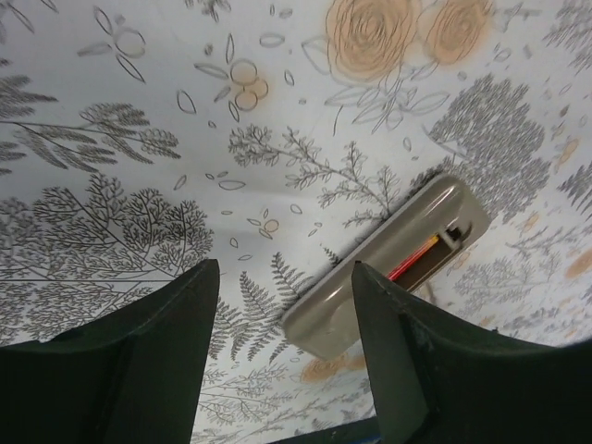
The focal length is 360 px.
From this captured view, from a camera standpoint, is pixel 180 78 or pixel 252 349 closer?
pixel 180 78

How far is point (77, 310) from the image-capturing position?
0.527ft

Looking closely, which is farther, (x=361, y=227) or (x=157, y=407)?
(x=361, y=227)

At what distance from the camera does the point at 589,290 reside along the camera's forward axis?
1.388 ft

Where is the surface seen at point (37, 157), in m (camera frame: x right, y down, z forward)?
(-0.082, -0.022, 0.117)

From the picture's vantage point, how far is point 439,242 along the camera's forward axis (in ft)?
0.642

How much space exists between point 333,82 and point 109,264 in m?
0.118

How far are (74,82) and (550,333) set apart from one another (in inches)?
22.63

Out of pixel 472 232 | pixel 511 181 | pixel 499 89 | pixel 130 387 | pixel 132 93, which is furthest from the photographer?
pixel 511 181

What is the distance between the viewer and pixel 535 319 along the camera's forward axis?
0.409 meters

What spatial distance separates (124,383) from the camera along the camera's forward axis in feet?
0.214

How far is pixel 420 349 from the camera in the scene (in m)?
0.074

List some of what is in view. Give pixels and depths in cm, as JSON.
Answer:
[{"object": "remote", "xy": [382, 246], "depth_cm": 19.3}]

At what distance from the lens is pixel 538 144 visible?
214mm

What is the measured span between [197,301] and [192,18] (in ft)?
0.286

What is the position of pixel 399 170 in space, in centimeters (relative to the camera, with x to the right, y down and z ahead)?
(5.6, -2.8, 18.3)

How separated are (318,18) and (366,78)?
1.26 inches

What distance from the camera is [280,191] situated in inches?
6.42
